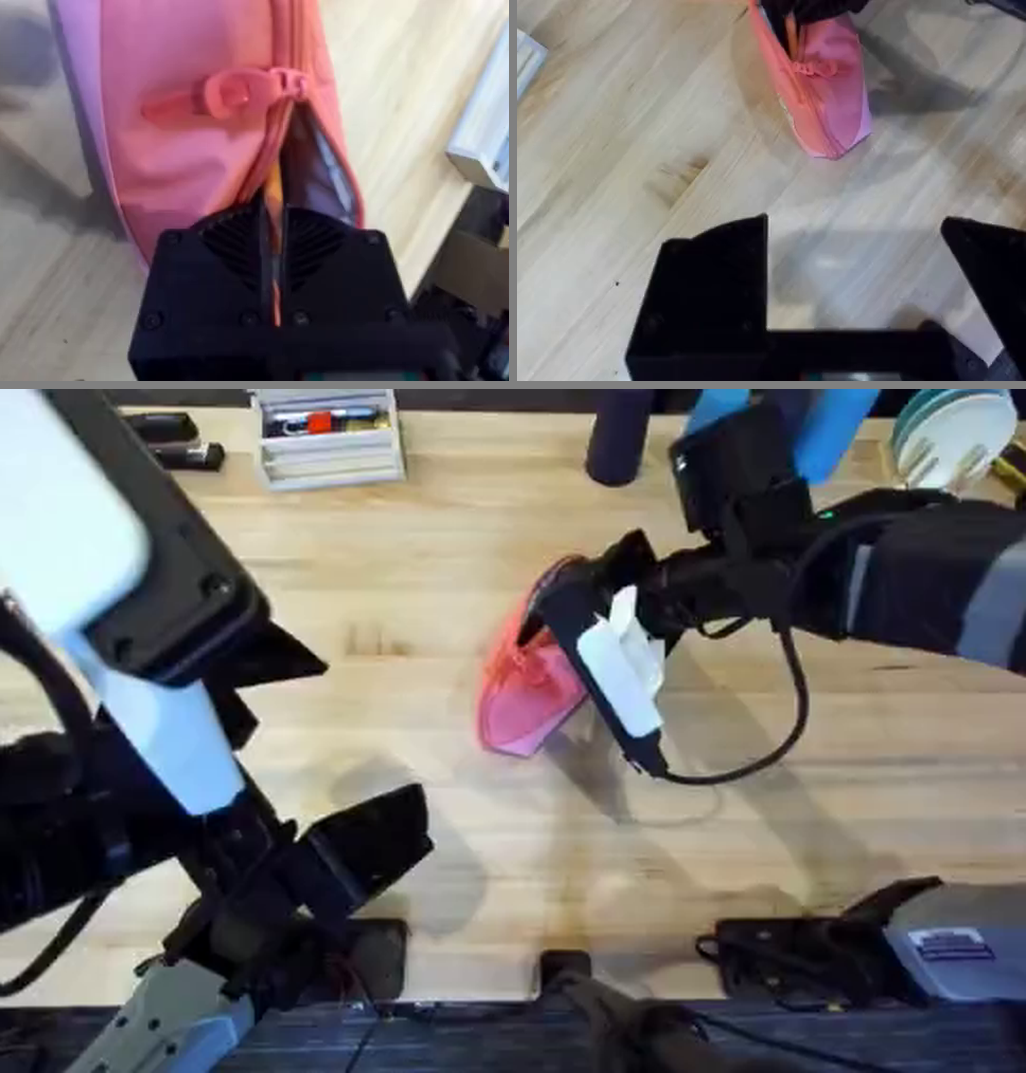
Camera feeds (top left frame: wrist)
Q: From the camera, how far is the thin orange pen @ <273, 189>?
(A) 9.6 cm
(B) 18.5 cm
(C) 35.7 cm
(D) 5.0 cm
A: B
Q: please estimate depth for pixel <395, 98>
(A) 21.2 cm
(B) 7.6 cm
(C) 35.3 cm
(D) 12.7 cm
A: C
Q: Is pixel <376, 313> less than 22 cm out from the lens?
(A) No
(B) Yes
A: B
